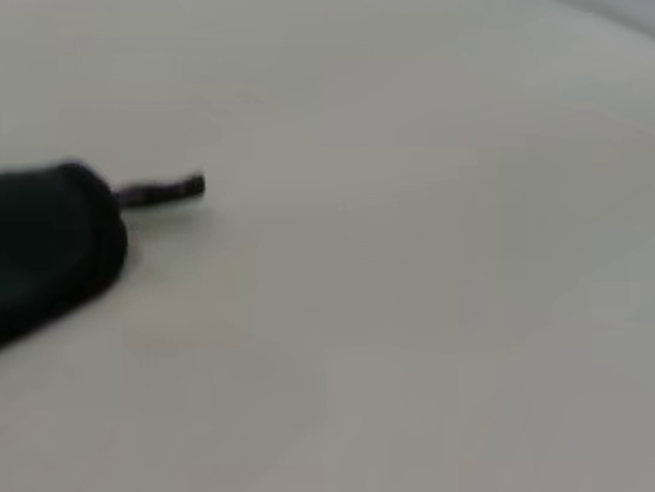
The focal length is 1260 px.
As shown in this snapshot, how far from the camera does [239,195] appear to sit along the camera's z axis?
0.458 meters

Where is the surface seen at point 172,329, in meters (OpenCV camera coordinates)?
(-0.048, 0.026, 0.394)

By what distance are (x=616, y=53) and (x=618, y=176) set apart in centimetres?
9.9

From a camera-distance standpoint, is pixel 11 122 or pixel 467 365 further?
pixel 11 122

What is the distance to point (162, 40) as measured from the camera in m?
0.555

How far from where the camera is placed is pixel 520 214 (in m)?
0.455

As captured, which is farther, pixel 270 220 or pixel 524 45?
pixel 524 45

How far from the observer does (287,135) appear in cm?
49.3

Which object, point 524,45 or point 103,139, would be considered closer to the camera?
point 103,139

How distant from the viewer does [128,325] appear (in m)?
0.395

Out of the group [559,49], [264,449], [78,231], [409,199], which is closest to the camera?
[264,449]

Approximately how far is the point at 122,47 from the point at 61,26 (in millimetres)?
36

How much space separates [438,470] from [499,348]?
5.7cm

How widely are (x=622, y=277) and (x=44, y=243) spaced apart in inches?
7.43

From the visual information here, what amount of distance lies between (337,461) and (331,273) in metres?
0.086

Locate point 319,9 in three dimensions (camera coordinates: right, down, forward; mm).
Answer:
(-4, -109, 586)

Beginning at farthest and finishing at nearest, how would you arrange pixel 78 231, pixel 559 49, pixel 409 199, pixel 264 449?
pixel 559 49
pixel 409 199
pixel 78 231
pixel 264 449

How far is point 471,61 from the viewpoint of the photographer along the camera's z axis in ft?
1.796

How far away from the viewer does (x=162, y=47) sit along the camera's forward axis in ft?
1.803

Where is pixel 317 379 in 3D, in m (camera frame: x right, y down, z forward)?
(-0.003, 0.040, 0.379)

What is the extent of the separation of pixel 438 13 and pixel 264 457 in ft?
0.962

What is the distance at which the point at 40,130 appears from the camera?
48.8 centimetres

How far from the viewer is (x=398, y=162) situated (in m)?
0.479
